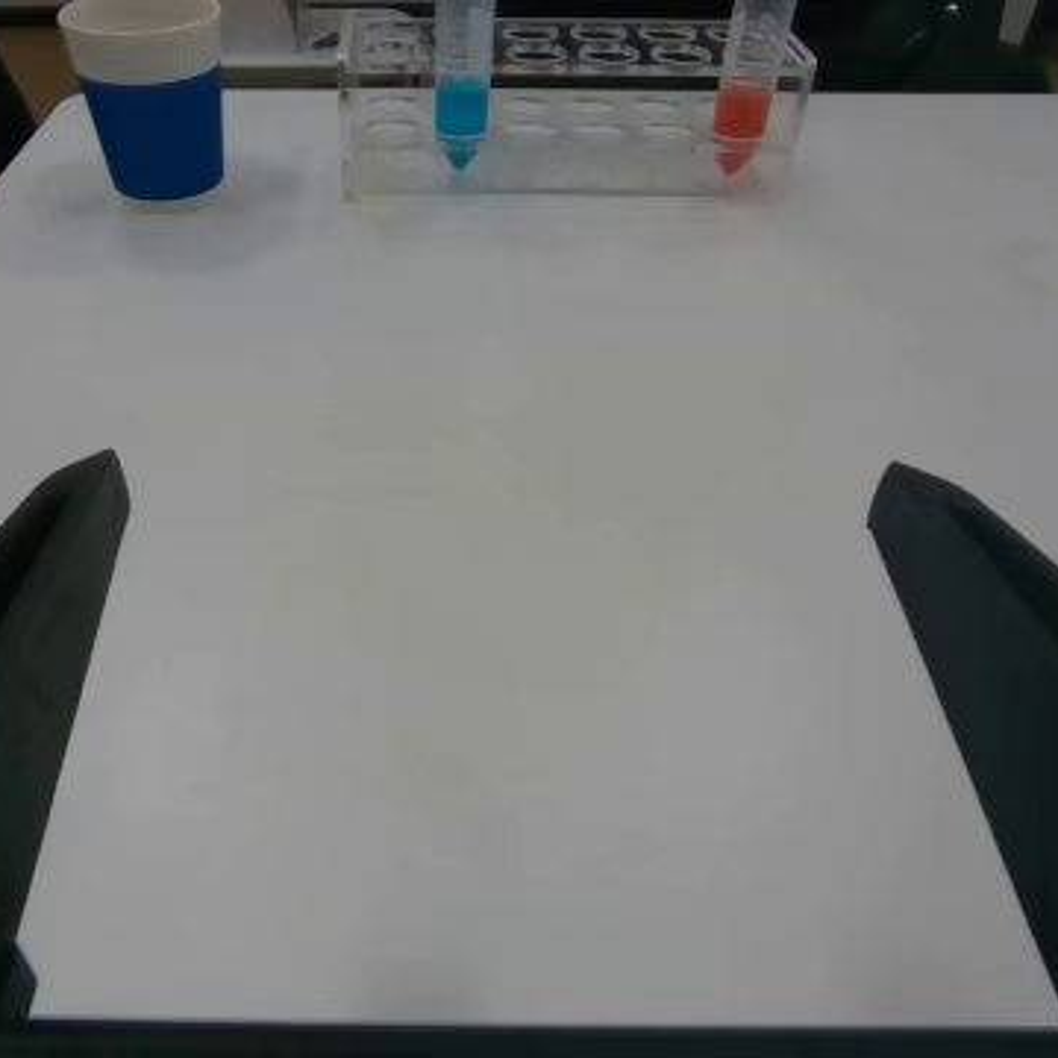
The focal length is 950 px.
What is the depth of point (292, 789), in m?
0.251
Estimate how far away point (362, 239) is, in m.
0.473
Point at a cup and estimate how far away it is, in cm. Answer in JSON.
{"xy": [142, 42], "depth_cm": 43.1}
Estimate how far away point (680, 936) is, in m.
0.223
